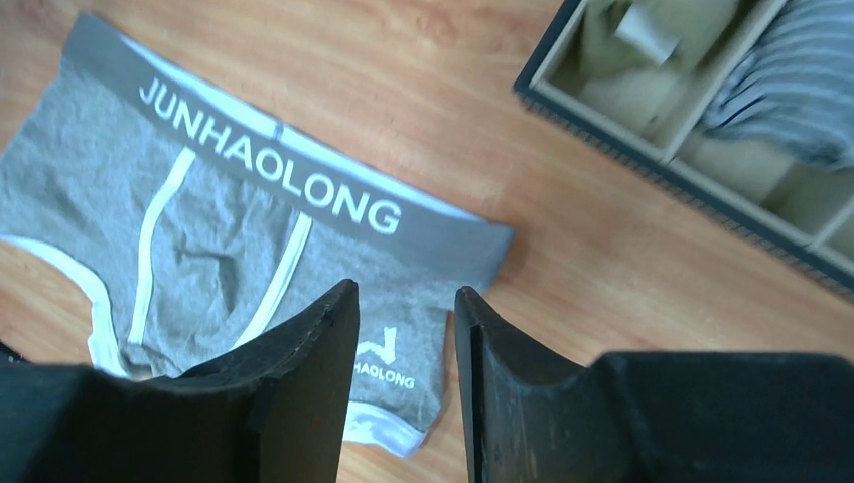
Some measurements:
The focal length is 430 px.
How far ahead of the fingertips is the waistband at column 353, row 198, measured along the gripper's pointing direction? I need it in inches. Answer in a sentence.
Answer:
Measured along the approach axis, the fingertips are short of the waistband at column 353, row 198 by 4 in.
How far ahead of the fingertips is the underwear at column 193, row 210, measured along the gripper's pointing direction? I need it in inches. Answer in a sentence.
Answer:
Measured along the approach axis, the fingertips are short of the underwear at column 193, row 210 by 4 in.
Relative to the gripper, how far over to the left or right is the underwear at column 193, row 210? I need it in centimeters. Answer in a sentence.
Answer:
To line the gripper up with the underwear at column 193, row 210, it needs to move 14 cm left.
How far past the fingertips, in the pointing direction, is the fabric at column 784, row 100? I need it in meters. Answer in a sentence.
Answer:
The forward offset of the fabric at column 784, row 100 from the gripper's fingertips along the gripper's pointing direction is 0.04 m.
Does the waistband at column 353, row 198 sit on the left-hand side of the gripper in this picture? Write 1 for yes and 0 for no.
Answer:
1
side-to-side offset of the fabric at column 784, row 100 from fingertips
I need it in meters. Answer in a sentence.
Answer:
The side offset from the fingertips to the fabric at column 784, row 100 works out to 0.12 m right.
